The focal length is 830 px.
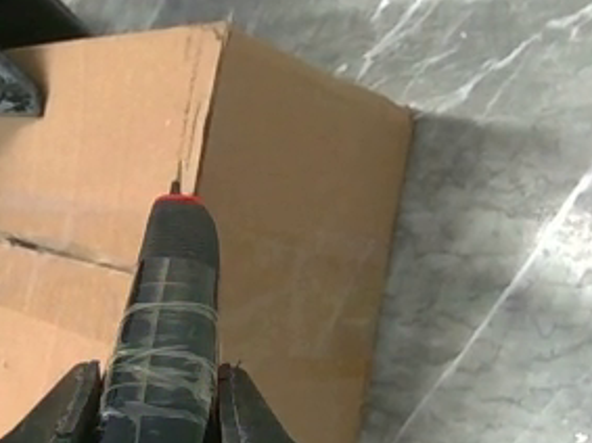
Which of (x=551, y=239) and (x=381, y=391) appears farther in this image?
(x=381, y=391)

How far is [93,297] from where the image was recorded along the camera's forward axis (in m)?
0.27

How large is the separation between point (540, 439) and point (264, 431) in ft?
0.62

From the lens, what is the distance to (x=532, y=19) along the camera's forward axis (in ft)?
0.99

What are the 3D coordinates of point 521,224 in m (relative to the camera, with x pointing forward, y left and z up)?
(0.292, -0.076, -0.002)

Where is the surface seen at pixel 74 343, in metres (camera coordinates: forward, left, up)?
(0.277, 0.077, -0.042)

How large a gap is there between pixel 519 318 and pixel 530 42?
0.314ft

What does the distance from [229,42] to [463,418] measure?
15.2 centimetres

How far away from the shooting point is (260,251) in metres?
0.27

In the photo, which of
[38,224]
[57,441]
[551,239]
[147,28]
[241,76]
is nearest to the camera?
[57,441]

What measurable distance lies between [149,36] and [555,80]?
137 millimetres

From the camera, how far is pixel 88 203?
0.938 feet

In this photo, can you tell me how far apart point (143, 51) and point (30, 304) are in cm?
10.5

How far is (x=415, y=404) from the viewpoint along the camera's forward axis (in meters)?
0.31

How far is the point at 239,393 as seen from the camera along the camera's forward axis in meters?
0.13

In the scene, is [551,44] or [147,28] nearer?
[551,44]

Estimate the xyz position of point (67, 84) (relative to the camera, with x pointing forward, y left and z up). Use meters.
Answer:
(0.308, 0.087, 0.052)

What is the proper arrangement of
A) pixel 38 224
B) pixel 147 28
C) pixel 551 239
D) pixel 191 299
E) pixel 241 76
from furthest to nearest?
pixel 147 28 > pixel 38 224 > pixel 551 239 > pixel 241 76 > pixel 191 299

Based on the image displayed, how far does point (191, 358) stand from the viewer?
5.32 inches

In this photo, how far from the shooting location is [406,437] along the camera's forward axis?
306mm

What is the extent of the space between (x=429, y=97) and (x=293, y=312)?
0.337ft

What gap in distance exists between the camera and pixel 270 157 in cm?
26.9

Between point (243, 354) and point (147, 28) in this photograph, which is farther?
point (147, 28)
